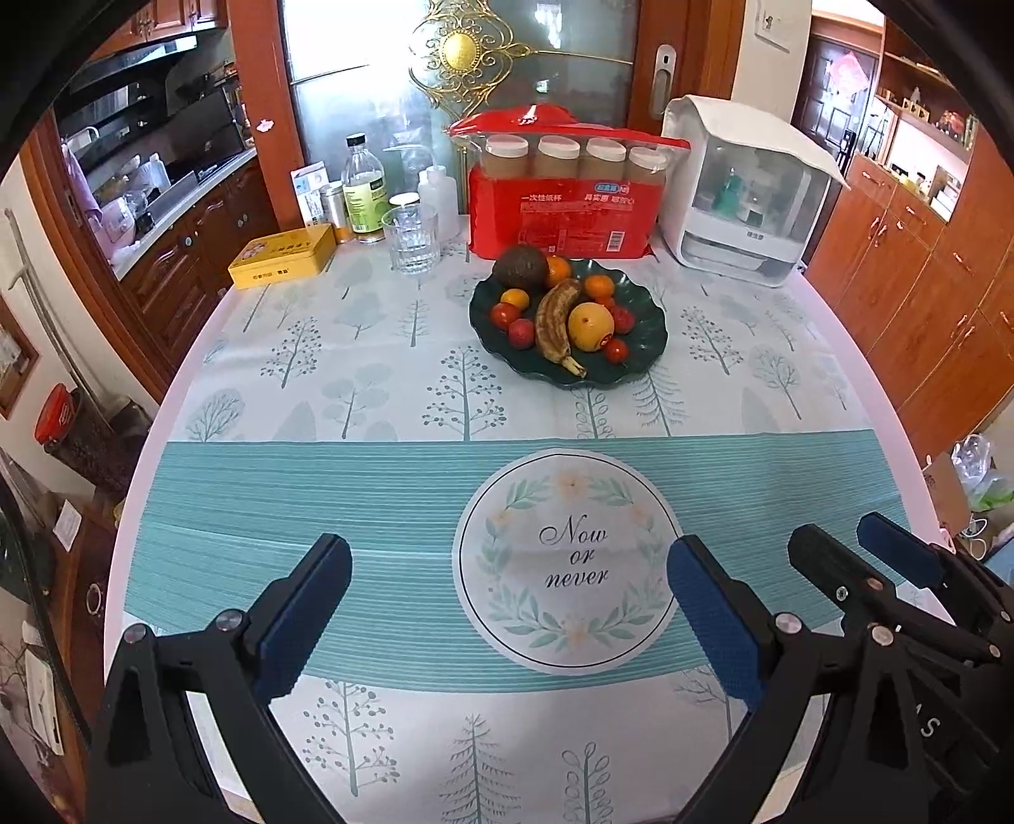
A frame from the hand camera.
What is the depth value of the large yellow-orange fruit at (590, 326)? Around 402 mm.
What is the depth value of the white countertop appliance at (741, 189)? Around 435 mm.
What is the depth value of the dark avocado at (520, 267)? Around 450 mm.
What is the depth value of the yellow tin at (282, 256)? Around 510 mm.
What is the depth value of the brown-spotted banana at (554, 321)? Around 417 mm.
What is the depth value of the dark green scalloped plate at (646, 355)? Around 418 mm.
